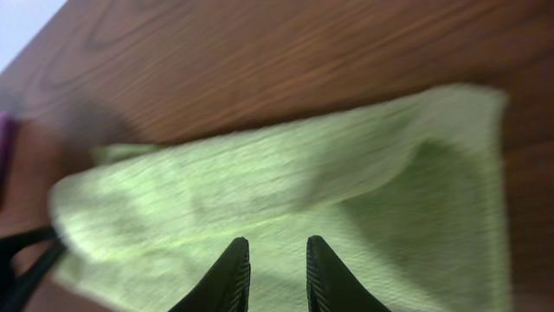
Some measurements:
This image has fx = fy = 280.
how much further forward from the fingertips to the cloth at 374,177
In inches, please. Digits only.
1.5
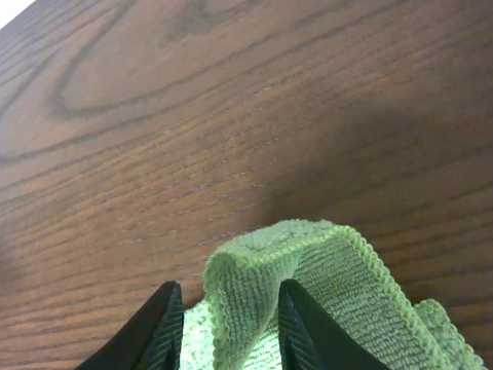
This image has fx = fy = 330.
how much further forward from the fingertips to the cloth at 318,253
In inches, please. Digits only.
0.9
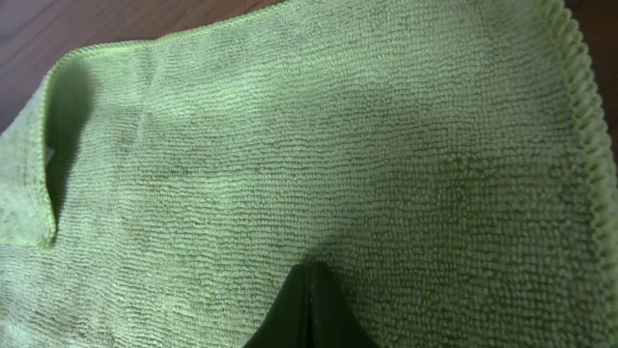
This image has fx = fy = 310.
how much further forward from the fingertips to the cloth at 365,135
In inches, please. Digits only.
0.7
